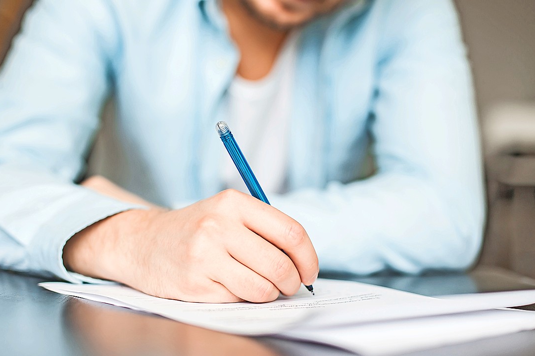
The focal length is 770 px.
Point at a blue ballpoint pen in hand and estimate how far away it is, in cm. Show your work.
Position in the image: (243, 167)
Edge pixels: (219, 121), (313, 293)
Size in the image = sqrt((313 - 219)^2 + (293 - 121)^2) = 196 px
True size ≈ 14.3 cm
Depth = focal length * true size / size in the image = 770 * 14.3 / 196 = 56.2 cm
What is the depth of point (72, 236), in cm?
64.0
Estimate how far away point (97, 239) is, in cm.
63.0
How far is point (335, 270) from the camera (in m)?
0.74
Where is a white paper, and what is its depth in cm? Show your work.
Position in the image: (273, 311)
Edge pixels: (42, 286), (463, 307)
Size in the image = sqrt((463 - 42)^2 + (307 - 286)^2) = 422 px
True size ≈ 27.8 cm
Depth = focal length * true size / size in the image = 770 * 27.8 / 422 = 50.7 cm
